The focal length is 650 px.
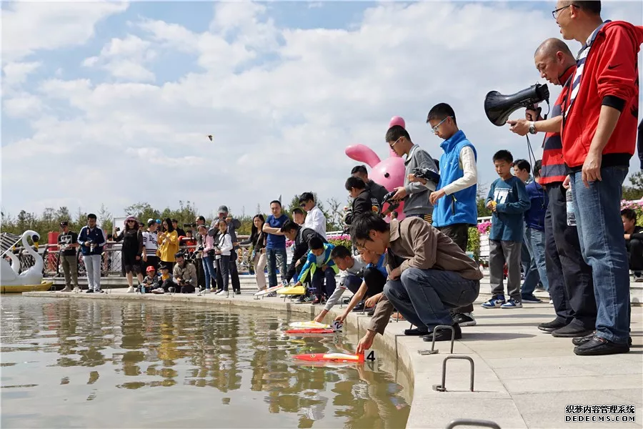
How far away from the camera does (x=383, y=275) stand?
636 centimetres

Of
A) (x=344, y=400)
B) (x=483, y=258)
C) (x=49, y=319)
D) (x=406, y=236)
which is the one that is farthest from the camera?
(x=483, y=258)

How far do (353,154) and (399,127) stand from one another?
23.3 feet

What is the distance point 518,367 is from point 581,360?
1.35 feet

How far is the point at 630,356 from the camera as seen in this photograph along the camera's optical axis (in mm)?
3771

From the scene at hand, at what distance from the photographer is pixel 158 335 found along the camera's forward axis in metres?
7.29

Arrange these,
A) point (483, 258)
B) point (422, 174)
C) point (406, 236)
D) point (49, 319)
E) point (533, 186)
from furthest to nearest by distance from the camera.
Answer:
point (483, 258) → point (49, 319) → point (533, 186) → point (422, 174) → point (406, 236)

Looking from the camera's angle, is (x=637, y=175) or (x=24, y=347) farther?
(x=637, y=175)

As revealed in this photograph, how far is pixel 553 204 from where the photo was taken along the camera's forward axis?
16.0 ft

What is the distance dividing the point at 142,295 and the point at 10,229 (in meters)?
26.7

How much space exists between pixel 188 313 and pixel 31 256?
584 inches

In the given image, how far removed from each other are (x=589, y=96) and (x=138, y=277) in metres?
13.3

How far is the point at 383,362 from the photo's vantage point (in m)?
5.12

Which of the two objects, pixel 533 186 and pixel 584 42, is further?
pixel 533 186

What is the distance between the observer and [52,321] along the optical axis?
9523 mm

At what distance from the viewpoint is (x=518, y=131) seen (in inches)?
187

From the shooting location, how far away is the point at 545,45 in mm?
4996

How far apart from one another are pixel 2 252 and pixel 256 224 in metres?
14.9

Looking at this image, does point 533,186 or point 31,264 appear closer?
point 533,186

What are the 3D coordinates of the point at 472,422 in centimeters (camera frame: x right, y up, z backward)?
(48, -66, -205)

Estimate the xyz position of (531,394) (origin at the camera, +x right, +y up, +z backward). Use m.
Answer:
(0.96, -0.82, -2.96)

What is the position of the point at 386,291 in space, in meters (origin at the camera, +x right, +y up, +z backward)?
(0.49, -0.59, -4.96)

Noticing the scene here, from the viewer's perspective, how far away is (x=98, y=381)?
4555 mm
